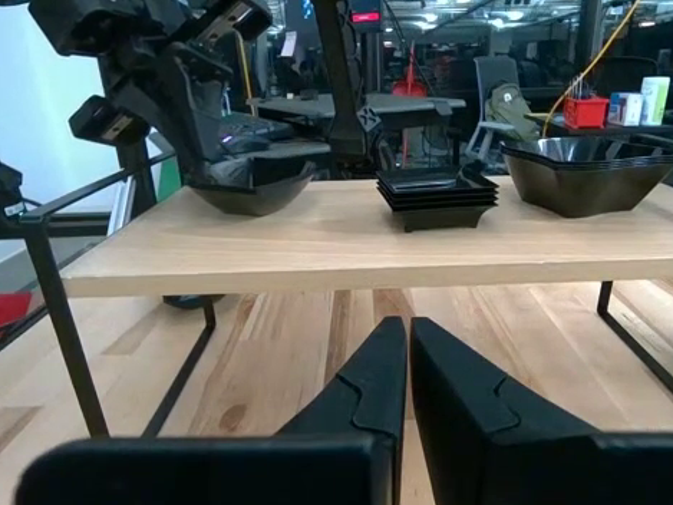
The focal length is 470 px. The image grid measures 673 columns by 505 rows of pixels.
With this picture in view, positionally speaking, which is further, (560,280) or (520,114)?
(520,114)

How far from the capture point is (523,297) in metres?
0.500

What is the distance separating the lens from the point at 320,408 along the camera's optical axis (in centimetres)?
6.4

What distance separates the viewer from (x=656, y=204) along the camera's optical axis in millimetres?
308

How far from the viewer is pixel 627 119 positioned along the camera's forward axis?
2.911m

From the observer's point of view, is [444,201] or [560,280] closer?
[560,280]

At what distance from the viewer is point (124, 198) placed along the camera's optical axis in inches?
27.93

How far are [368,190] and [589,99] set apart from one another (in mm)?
3360

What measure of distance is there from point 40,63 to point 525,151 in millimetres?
3190

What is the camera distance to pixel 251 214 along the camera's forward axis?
0.324 m

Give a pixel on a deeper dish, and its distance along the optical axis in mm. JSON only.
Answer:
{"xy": [586, 171], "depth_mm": 268}

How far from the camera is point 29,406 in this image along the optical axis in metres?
0.393

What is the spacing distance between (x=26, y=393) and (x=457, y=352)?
448 mm

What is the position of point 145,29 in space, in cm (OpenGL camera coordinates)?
(-13.5, 15.9, -33.7)

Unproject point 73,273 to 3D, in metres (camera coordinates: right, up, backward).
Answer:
(-0.136, -0.011, -0.248)

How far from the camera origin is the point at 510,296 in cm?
50.6

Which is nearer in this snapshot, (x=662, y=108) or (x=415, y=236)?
(x=415, y=236)

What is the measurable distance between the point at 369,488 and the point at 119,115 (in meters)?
0.411
